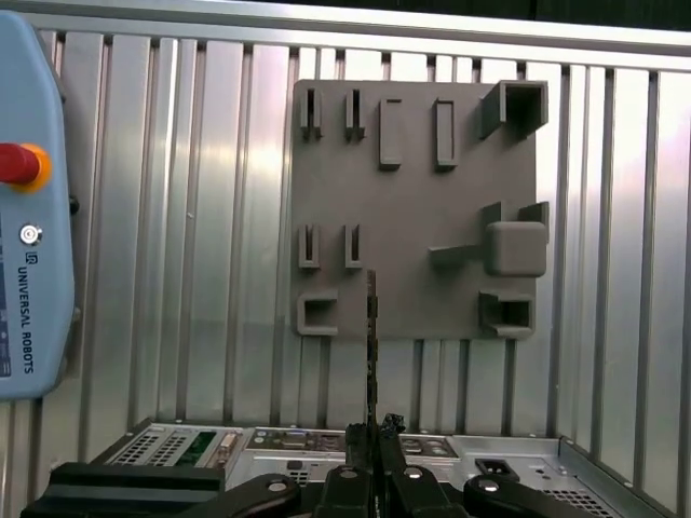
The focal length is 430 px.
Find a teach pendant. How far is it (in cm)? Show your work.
Position in the image: (27, 216)
Opposite edges: (37, 33), (37, 397)
Size in the image = 397 - 33 = 364 px
Real size ≈ 27.6 cm
Distance = focal length × real size / size in the image = 430 × 27.6 / 364 = 32.6 cm
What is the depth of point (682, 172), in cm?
37.3
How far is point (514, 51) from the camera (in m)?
0.371
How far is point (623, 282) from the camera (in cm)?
37.0
